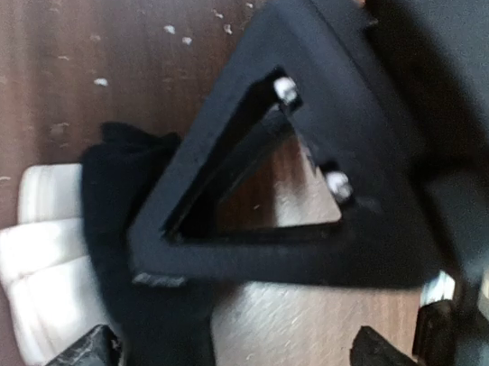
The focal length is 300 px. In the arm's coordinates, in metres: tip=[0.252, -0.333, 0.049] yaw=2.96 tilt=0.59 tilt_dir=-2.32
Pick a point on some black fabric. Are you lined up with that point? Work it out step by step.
Black fabric: pixel (154, 314)
Where the gripper would land: (203, 312)
Gap right in the picture ≈ -0.025 m
Gap up in the picture ≈ 0.014 m
Picture right, in the arm's axes = (cos(yaw), sin(yaw)) = (cos(2.96), sin(2.96)) = (-0.984, 0.181)
Picture up, in the arm's axes = (-sin(yaw), cos(yaw)) = (-0.181, -0.984)
Move = gap right × picture right + gap up × picture up = -0.025 × (-0.984, 0.181) + 0.014 × (-0.181, -0.984) = (0.022, -0.018) m
Goal = tip + move = (0.252, -0.333) + (0.022, -0.018) = (0.274, -0.351) m
Distance to move = √(0.022² + (-0.018)²) = 0.028 m
Lined up (within 0.02 m)? 0.028 ≥ 0.02, so no
